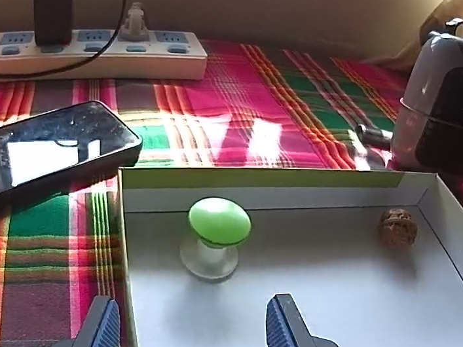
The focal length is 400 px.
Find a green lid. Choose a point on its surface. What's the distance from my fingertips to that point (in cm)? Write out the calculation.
Where the fingertips would meet: at (190, 308), depth ≈ 13.1 cm
Green lid: at (218, 220), depth ≈ 20.8 cm
Forward = object depth − fingertip depth = 20.8 − 13.1 = 7.7 cm
Right of the fingertips ≈ 1.4 cm
Down from the fingertips ≈ -2.6 cm
Distance = √(forward² + right² + down²) = √(7.7² + 1.4² + (-2.6)²) = 8.2 cm
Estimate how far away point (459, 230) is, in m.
0.25
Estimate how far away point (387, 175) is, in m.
0.26
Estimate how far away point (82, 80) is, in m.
0.36
